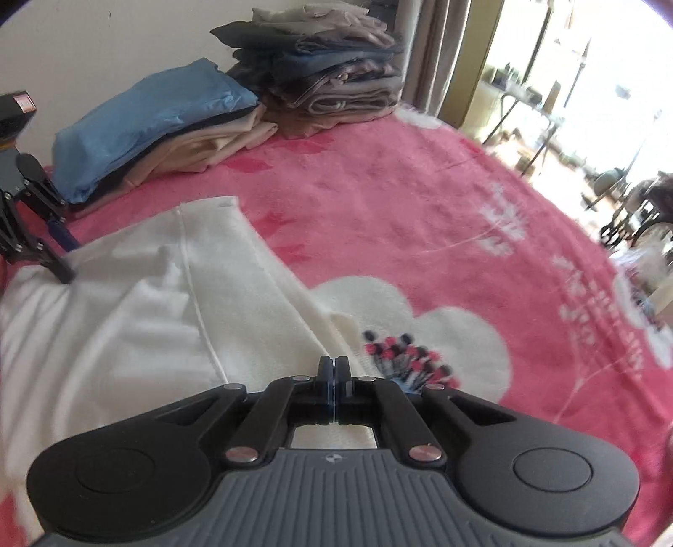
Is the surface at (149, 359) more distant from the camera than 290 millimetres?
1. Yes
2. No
2. No
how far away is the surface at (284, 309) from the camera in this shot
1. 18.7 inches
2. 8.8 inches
2. 8.8 inches
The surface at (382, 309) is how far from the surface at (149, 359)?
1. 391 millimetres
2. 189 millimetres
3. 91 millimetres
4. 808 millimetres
2. 189 millimetres
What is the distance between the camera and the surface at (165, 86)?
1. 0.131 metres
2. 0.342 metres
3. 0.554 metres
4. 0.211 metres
2. 0.342 metres
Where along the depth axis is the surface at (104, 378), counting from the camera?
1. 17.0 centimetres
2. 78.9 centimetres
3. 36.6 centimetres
1. 17.0 centimetres
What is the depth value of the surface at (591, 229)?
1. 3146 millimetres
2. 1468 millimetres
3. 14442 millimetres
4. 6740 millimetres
2. 1468 millimetres
